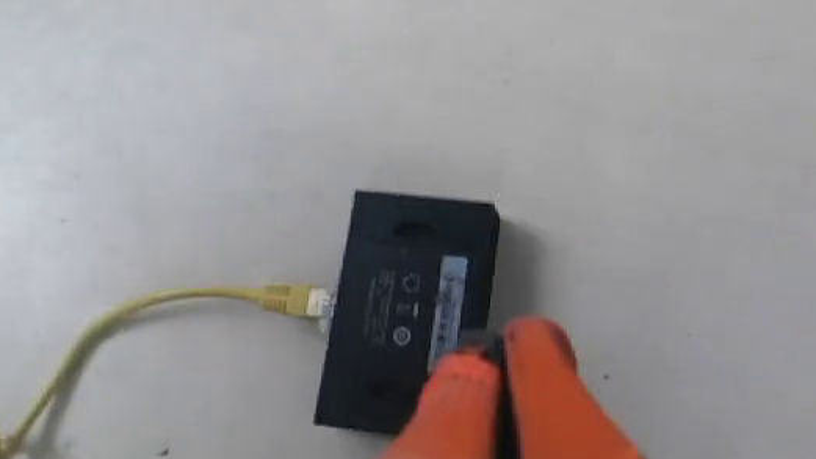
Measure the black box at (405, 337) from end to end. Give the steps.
Real size: about 8.2 cm
Endpoints: (389, 433), (431, 197)
Size in the image = sqrt((431 - 389)^2 + (433 - 197)^2) = 240 px
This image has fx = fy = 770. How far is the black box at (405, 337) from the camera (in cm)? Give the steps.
Depth = focal length * real size / size in the image = 770 * 8.2 / 240 = 26.3 cm
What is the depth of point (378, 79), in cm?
31.5
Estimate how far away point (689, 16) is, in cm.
29.6
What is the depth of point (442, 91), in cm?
30.9
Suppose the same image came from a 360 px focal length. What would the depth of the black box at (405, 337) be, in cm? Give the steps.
Depth = focal length * real size / size in the image = 360 * 8.2 / 240 = 12.3 cm
